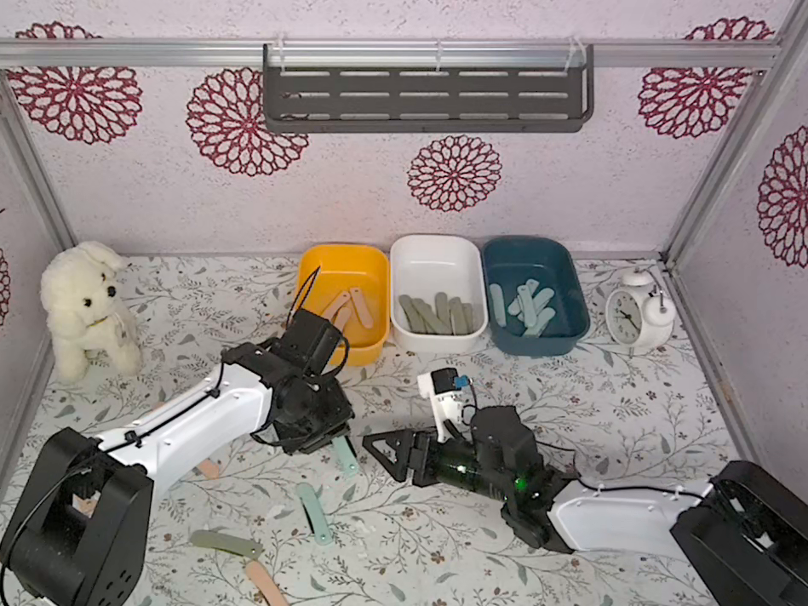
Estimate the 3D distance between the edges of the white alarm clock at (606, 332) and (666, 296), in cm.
13.5
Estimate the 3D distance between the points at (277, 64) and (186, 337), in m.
0.48
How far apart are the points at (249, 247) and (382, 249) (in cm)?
28.2
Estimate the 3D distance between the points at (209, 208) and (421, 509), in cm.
66.5
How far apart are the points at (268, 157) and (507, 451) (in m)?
0.68
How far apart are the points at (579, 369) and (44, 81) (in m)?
0.99
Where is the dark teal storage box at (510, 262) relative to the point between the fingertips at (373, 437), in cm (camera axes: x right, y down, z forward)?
27.2, -26.6, 33.4
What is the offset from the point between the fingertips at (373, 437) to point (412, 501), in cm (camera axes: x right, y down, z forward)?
6.0, 10.7, 7.1
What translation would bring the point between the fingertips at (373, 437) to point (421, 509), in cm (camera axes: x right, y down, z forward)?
7.3, 11.6, 6.2
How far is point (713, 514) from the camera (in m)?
0.49
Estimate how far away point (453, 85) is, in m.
0.95
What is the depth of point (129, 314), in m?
1.14
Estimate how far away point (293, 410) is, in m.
0.67
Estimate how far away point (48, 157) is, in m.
1.10
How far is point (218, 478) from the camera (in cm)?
94.4
